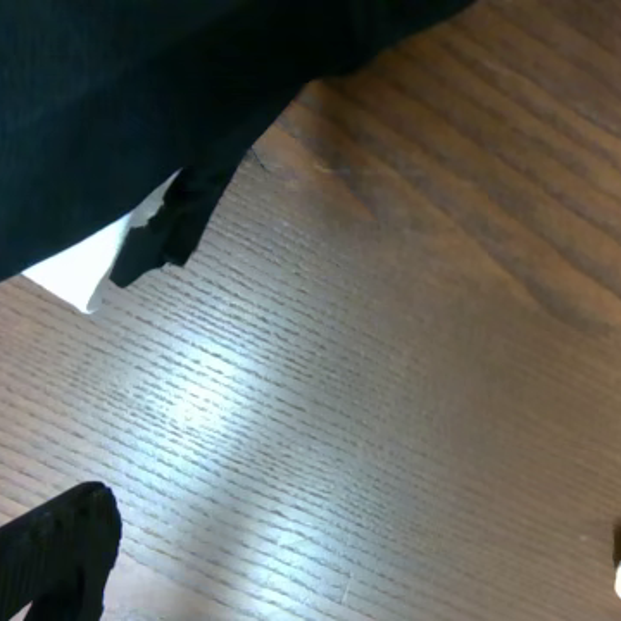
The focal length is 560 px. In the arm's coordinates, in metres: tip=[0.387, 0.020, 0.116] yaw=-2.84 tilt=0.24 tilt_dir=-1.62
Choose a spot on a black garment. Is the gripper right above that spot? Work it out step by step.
Black garment: pixel (23, 109)
Going straight down, the gripper lands at: (351, 323)
Offset right in the image ≈ -0.063 m
Offset up in the image ≈ 0.066 m
Image right, in the arm's axes = (cos(yaw), sin(yaw)) = (cos(-2.84), sin(-2.84)) = (-0.955, -0.297)
Image up, in the arm's axes = (-sin(yaw), cos(yaw)) = (0.297, -0.955)
Move = offset right × image right + offset up × image up = -0.063 × (-0.955, -0.297) + 0.066 × (0.297, -0.955) = (0.080, -0.044) m
Goal = tip + move = (0.387, 0.020) + (0.080, -0.044) = (0.467, -0.024) m
Distance to move = √(0.080² + (-0.044)²) = 0.091 m
Lined up (within 0.02 m)? 0.091 ≥ 0.02, so no
